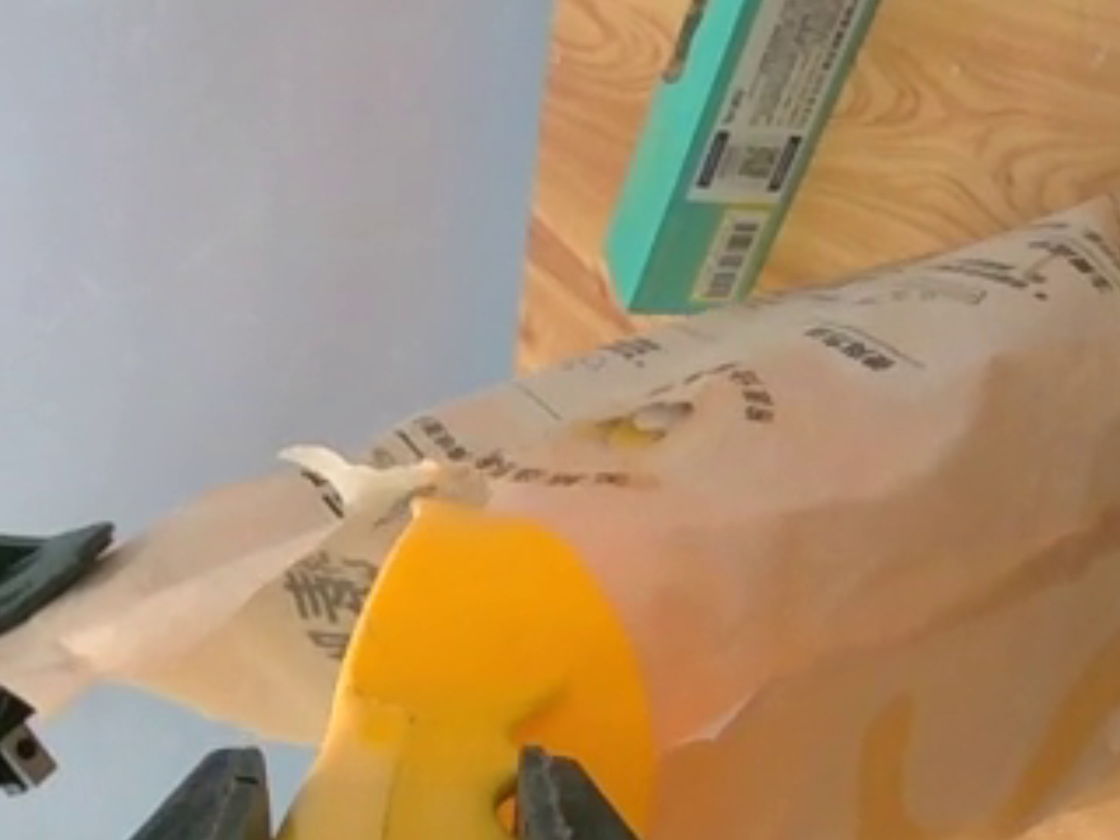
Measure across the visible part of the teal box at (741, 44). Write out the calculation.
Physical size ≈ 5.8 cm
Edges: (685, 22), (841, 84)
Apparent size = √((841 − 685)² + (84 − 22)²) = 168 px
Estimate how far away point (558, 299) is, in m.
0.79
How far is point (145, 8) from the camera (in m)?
0.78
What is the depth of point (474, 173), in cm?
85.0
